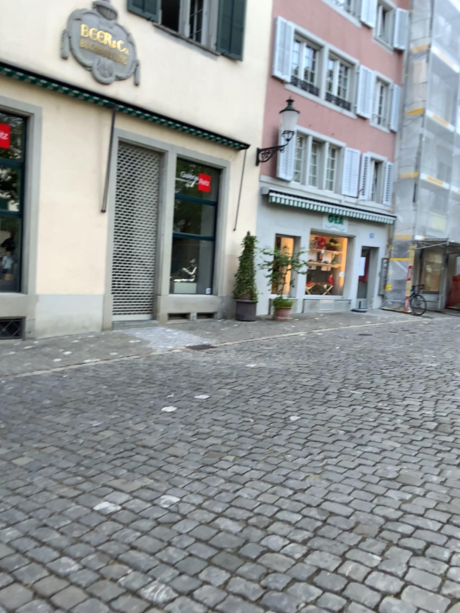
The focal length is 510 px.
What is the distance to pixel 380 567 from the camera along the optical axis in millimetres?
2289

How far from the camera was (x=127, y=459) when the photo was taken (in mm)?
3650

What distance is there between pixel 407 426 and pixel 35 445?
3.04 meters

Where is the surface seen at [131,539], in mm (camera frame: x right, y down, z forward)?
(-504, 1189, 2574)

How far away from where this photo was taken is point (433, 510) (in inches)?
111

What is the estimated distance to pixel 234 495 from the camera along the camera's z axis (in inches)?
119

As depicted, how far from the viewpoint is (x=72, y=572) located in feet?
7.56

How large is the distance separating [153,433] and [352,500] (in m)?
1.87

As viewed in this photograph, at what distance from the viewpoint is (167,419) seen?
465 cm

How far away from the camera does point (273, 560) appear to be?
236 centimetres

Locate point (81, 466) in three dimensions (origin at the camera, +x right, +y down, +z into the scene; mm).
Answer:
(-1040, 1129, 3527)

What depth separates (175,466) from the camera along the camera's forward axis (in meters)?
3.50

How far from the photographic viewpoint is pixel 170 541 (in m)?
2.54

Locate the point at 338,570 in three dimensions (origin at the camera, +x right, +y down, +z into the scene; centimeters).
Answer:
(48, 119, 227)
